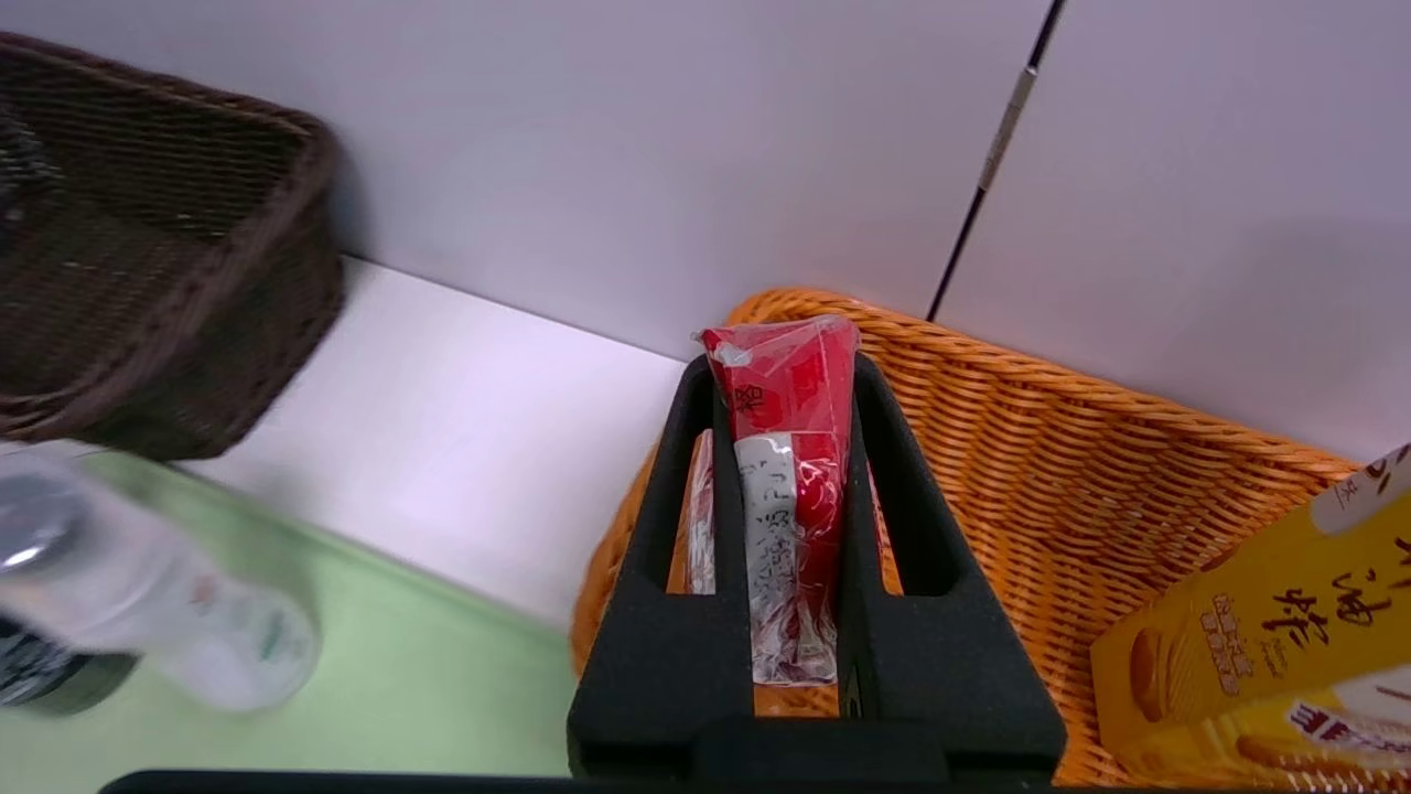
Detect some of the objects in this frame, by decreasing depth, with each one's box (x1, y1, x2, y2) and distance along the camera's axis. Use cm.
- dark brown wicker basket: [0, 33, 343, 459]; 43.9 cm
- orange wicker basket: [571, 290, 1354, 786]; 32.1 cm
- white plastic bottle: [0, 451, 320, 711]; 19.4 cm
- yellow snack box: [1091, 446, 1411, 787]; 19.0 cm

